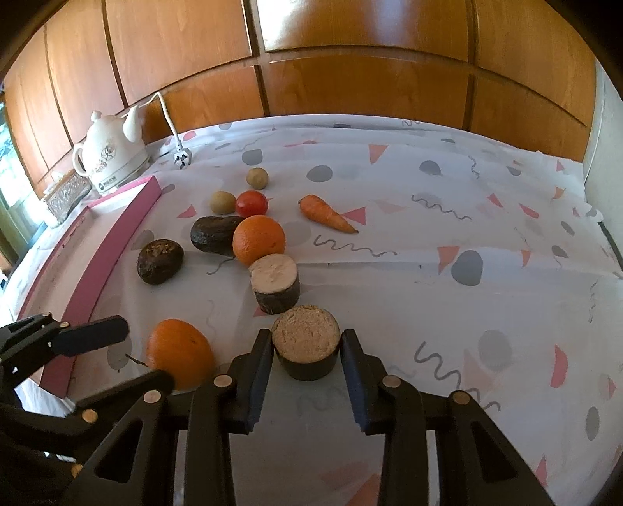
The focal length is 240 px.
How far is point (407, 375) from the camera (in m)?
0.116
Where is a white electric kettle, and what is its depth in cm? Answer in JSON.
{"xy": [122, 144], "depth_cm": 32.4}
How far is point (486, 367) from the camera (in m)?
0.108
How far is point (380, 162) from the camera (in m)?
0.262
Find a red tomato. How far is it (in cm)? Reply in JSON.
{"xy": [252, 202], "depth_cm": 20.8}
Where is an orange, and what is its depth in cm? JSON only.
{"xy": [258, 238], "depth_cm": 16.1}
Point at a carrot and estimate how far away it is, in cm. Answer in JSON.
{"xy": [314, 208], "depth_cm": 20.4}
